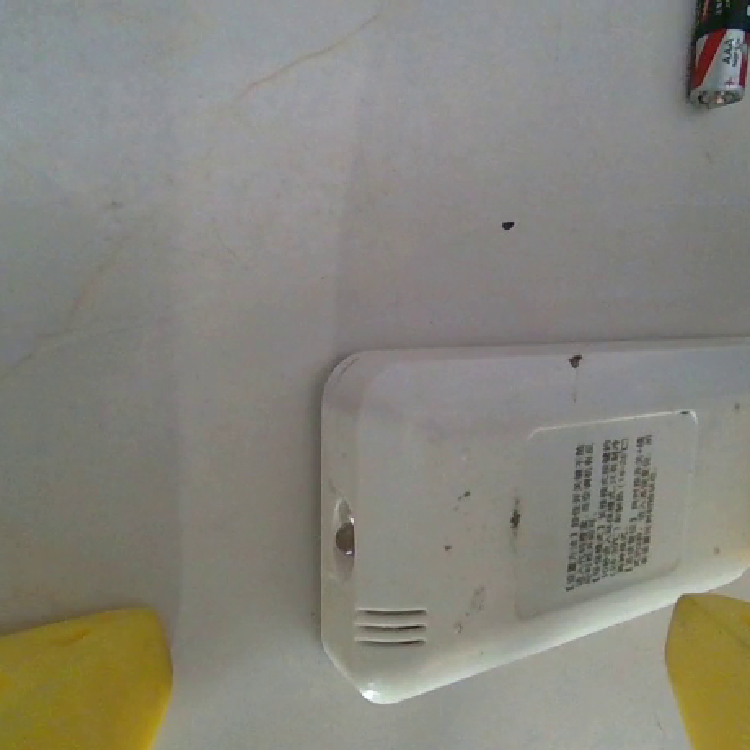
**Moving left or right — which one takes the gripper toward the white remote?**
Right

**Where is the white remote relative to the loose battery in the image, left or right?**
Left

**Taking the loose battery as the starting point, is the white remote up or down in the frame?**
Down

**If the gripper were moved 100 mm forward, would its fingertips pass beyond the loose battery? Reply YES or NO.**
YES

